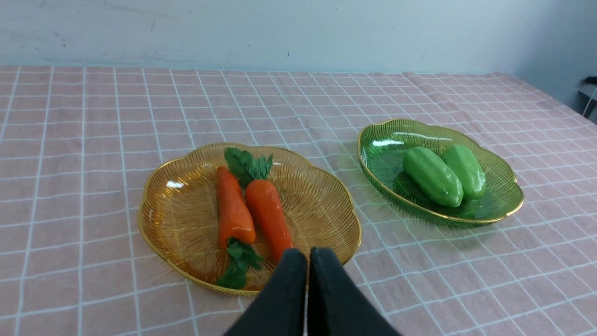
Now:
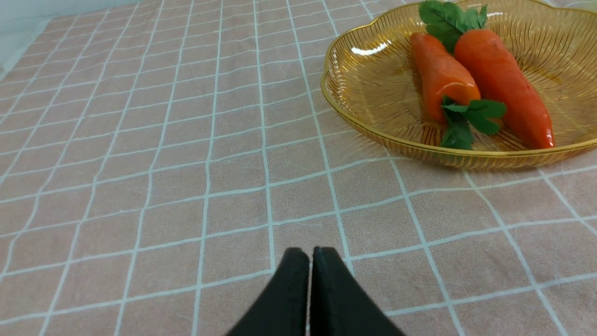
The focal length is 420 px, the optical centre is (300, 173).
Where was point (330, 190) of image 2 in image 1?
[135, 311]
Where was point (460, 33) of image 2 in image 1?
[251, 178]
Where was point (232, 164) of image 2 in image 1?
[47, 282]
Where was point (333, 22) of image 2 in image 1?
[157, 135]
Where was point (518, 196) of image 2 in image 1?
hidden
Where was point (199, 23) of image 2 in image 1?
[22, 108]
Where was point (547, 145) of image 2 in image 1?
hidden
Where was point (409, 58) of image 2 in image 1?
[215, 186]
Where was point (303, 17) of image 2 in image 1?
[130, 123]
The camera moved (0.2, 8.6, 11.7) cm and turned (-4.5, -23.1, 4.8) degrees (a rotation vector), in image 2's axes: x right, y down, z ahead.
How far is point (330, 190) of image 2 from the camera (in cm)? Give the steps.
In image 1: (135, 311)
Lens distortion: small
Without the rotation = (135, 311) rotated by (4.5, 23.1, -4.8) degrees = (323, 273)
Shift in y = 273 - 190 = 83 px
Pixels from centre = 273 - 173 = 100 px
Depth = (focal length * move down - pixels from centre * move ahead) / shift = (420 * 8.6 - 100 * 11.7) / 83 = (3612 - 1170) / 83 = 2442 / 83 = 29.4 cm
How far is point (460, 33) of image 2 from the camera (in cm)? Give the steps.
In image 1: (251, 178)
Lens distortion: small
Without the rotation = (251, 178) rotated by (4.5, 23.1, -4.8) degrees = (423, 141)
Shift in y = 141 - 33 = 108 px
Pixels from centre = 141 - 173 = -32 px
Depth = (focal length * move down - pixels from centre * move ahead) / shift = (420 * 8.6 - (-32) * 11.7) / 108 = (3612 - (-374.4)) / 108 = 3986.4 / 108 = 36.9 cm
